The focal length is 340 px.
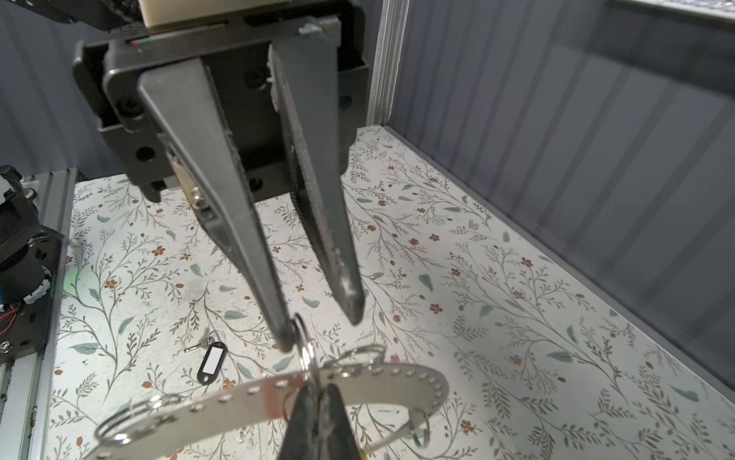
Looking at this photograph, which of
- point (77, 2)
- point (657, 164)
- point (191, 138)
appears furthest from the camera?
point (657, 164)

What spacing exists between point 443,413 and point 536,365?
0.14m

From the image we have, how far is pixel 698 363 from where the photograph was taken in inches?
20.85

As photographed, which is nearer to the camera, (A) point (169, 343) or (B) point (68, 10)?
(B) point (68, 10)

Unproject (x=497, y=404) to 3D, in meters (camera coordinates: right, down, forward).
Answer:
(0.142, 0.183, 0.419)

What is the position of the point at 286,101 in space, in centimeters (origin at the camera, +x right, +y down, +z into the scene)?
(-2.5, -3.6, 9.9)

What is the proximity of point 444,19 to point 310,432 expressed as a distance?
0.80 metres

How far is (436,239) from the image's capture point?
0.61 meters

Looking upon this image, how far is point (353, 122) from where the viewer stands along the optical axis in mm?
156

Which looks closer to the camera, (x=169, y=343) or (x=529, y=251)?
(x=169, y=343)

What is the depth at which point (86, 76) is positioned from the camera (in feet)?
0.31

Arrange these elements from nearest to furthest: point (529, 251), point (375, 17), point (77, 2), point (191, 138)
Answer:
point (191, 138) → point (77, 2) → point (529, 251) → point (375, 17)

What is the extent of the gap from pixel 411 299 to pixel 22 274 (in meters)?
0.51

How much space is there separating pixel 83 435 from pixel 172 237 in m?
0.28

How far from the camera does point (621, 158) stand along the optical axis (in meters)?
0.53

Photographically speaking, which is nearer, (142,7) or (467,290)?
(142,7)

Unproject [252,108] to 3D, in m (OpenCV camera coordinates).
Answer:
(-0.043, -0.042, 0.118)

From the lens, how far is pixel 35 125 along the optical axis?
1.783ft

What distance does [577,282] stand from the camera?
1.902 ft

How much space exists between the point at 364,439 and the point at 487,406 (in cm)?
14.6

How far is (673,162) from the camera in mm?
486

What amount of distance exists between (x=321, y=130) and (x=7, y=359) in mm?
504

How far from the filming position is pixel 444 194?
2.323ft
